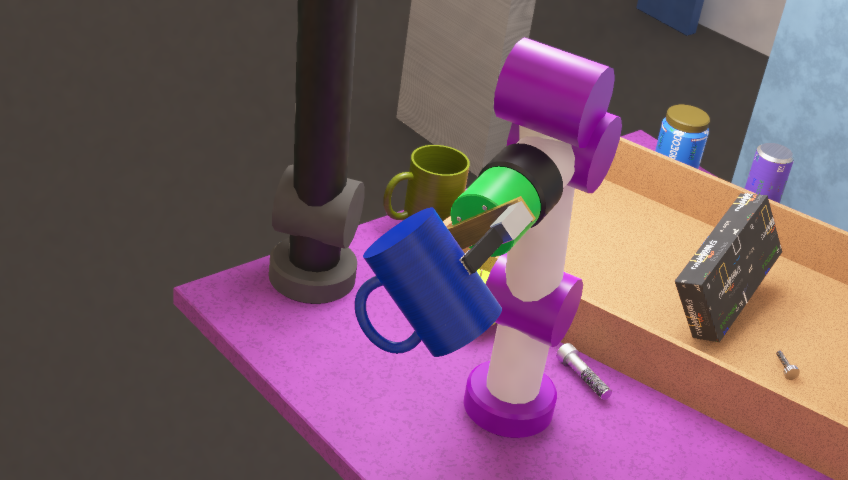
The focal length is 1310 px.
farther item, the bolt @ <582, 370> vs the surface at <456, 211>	the bolt @ <582, 370>
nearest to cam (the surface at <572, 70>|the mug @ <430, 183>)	the surface at <572, 70>
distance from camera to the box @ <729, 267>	1.63 m
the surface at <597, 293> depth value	1.71 m
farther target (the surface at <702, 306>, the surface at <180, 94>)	the surface at <180, 94>
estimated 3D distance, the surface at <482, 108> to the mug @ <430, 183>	1.97 m
